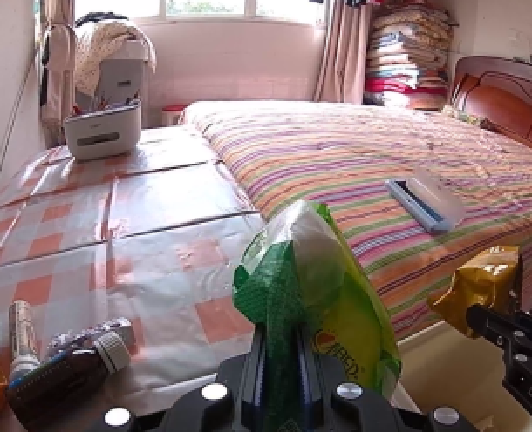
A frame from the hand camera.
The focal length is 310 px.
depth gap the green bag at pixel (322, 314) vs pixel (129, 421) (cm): 6.6
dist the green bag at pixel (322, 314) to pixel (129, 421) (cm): 8.8
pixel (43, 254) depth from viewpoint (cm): 35.9
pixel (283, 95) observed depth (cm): 279.6
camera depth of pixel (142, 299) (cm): 29.9
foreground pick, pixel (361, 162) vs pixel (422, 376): pixel (422, 376)
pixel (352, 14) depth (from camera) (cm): 234.4
